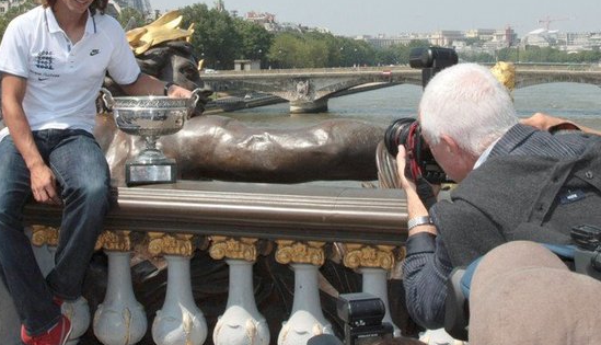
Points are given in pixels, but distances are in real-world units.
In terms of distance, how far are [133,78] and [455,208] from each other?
1.95 meters

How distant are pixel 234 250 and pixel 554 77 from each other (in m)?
52.2

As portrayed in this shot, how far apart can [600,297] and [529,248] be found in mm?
244

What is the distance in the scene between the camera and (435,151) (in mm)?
2309

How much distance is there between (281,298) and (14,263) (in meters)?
0.95

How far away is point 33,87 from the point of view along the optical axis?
338 centimetres

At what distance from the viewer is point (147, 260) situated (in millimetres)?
3560

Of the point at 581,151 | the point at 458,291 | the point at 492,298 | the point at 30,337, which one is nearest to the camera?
the point at 492,298

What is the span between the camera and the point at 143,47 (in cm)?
483

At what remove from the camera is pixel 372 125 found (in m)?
4.08

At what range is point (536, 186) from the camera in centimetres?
207

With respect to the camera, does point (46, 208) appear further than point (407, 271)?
Yes

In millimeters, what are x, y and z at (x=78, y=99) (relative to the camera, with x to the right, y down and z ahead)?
(-809, -268, 3440)

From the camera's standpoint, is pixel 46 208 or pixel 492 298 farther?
pixel 46 208

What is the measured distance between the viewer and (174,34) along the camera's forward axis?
16.1 ft

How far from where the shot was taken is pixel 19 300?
10.5 feet

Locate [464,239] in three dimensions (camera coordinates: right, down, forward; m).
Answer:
(0.36, 0.15, 2.09)

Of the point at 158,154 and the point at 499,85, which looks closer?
the point at 499,85

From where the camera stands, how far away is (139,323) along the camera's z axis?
3.39 meters

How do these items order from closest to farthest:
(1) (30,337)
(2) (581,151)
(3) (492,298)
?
(3) (492,298), (2) (581,151), (1) (30,337)

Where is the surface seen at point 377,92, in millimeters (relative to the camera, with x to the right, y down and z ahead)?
(6119, -6389, 75389)

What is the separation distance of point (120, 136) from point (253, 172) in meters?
0.74

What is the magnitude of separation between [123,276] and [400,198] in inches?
42.8
